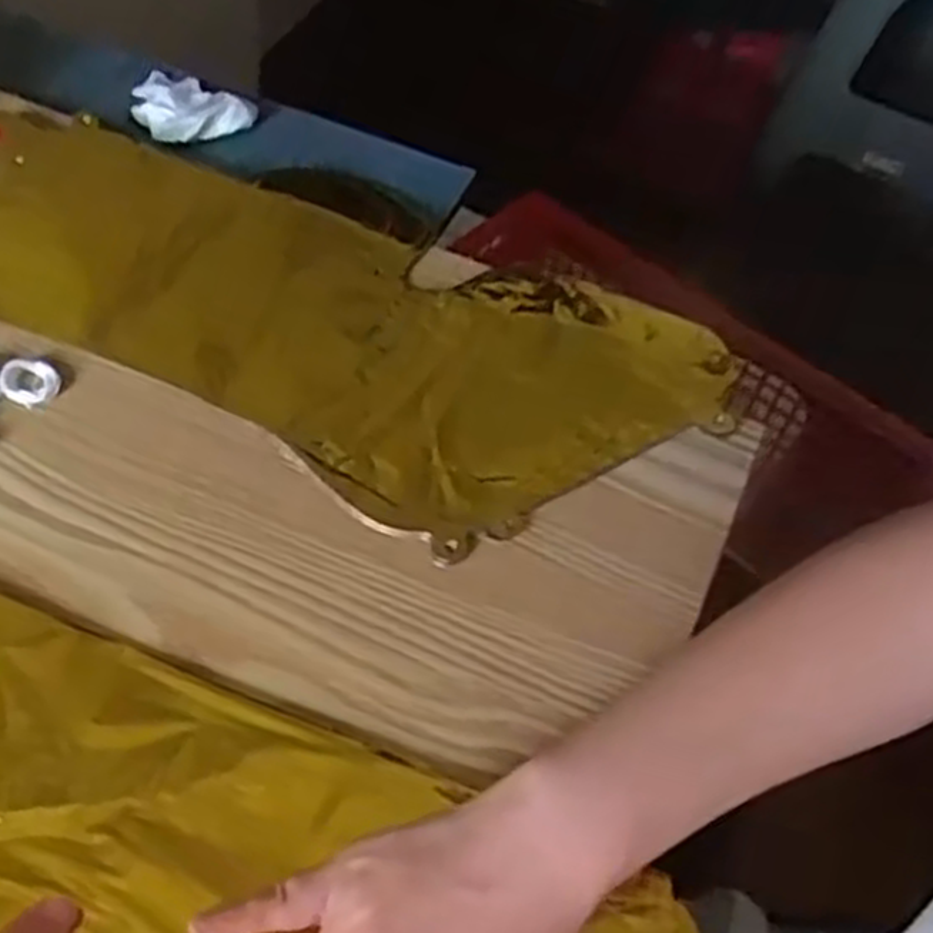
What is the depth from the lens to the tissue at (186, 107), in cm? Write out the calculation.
Opposite edges: (131, 93), (257, 118)
Physical size across the view ≈ 8.1 cm
Size in the image = √((257 - 131)² + (118 - 93)²) = 128 px
Focal length ≈ 1080 px
Depth = focal length × physical size / size in the image = 1080 × 8.1 / 128 = 68.3 cm
